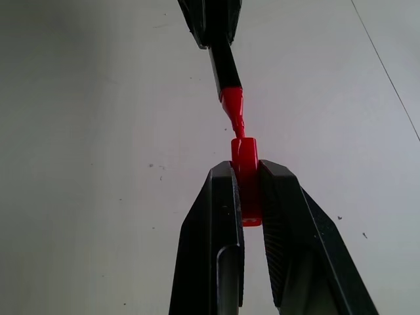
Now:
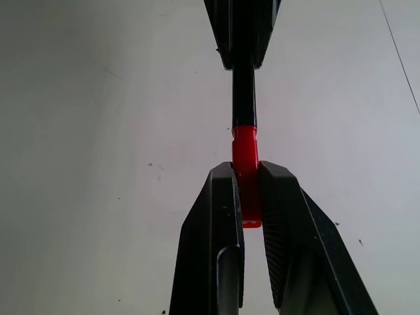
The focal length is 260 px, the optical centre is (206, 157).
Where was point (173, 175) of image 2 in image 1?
[162, 167]
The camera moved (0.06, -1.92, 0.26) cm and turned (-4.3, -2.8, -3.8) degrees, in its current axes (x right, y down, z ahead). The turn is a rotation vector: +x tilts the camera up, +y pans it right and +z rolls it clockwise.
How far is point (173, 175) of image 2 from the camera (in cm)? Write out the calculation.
Same point in image 1: (162, 167)
Lens distortion: small
Without the rotation = (162, 167) rotated by (4.3, 2.8, 3.8) degrees = (175, 145)
Shift in y = 145 − 175 = -30 px
Pixels from centre = 145 − 157 = -12 px
Depth = (focal length × move down − pixels from centre × move ahead) ÷ shift = (260 × (-1.92) − (-12) × 0.26) ÷ (-30) = (-499.2 − (-3.12)) ÷ (-30) = -496.08 ÷ (-30) = 16.5 cm
